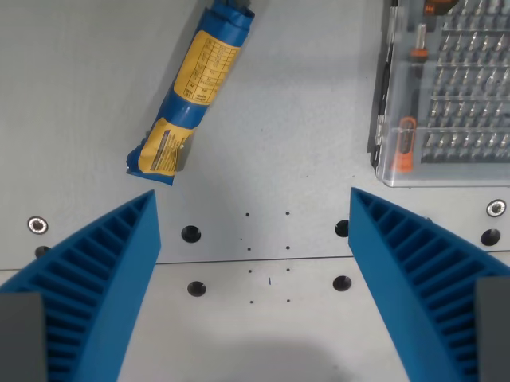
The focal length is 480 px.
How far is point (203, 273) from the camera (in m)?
0.464
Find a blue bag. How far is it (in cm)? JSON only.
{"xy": [195, 89], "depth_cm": 35.0}
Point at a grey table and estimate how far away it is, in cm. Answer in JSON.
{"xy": [303, 135], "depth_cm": 40.5}
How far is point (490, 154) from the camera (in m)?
0.399
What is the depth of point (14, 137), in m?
0.399
